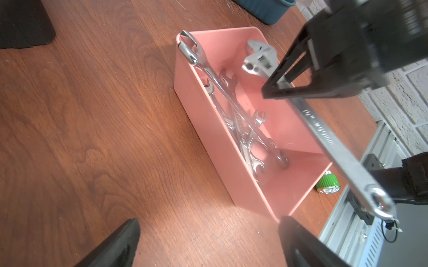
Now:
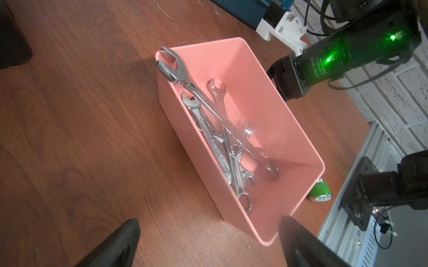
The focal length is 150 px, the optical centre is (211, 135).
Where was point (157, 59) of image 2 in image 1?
[178, 41]
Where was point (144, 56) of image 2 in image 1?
[159, 43]
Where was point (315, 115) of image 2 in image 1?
[323, 110]
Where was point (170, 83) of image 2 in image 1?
[191, 65]
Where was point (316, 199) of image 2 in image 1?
[324, 191]
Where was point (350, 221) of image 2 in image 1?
[356, 215]
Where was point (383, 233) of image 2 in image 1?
[388, 229]
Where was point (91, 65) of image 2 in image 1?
[109, 49]
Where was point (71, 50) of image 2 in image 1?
[91, 33]
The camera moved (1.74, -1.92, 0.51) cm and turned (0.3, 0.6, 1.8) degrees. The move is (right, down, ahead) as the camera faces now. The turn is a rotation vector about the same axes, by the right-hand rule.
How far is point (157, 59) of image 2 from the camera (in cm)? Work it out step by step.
Match in image 1: (178, 41)
Lens distortion: small, but non-square pixels can throw off triangulation
Depth: about 17.1 cm
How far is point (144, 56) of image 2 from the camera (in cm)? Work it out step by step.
Match in image 1: (159, 43)
Lens distortion: small, but non-square pixels can throw off triangulation
Depth: about 26.0 cm
